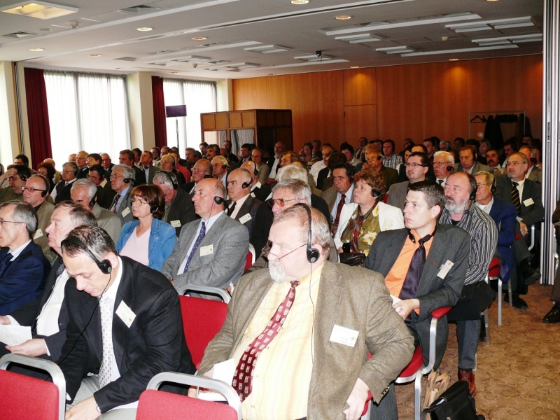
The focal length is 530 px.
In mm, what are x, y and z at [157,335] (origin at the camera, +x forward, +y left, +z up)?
(2133, 496, -507)

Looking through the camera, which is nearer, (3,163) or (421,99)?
(3,163)

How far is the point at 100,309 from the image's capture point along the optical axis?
2252 millimetres

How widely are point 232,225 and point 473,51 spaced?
11.0m

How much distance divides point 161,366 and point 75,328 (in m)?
0.51

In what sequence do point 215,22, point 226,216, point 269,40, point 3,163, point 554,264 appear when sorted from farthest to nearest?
point 3,163, point 269,40, point 215,22, point 554,264, point 226,216

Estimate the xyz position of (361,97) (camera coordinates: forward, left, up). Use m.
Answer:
(15.98, -2.47, 3.40)

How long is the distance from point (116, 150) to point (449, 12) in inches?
376

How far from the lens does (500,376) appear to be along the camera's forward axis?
142 inches

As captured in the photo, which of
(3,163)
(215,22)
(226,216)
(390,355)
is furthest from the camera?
(3,163)

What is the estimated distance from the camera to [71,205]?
308cm

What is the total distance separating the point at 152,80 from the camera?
14.9 meters

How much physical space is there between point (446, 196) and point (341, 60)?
10179 millimetres

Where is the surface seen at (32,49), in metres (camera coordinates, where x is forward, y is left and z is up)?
(9.81, 4.60, 2.98)

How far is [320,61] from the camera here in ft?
44.6

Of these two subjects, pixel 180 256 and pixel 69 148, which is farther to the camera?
pixel 69 148

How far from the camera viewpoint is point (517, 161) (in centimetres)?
606

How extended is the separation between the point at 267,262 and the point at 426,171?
8.93ft

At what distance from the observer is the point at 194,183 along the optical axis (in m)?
7.12

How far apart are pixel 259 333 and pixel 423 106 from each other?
14.1 m

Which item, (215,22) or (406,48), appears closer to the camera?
(215,22)

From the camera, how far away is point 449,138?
1488 centimetres

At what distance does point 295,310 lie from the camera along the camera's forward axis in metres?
2.08
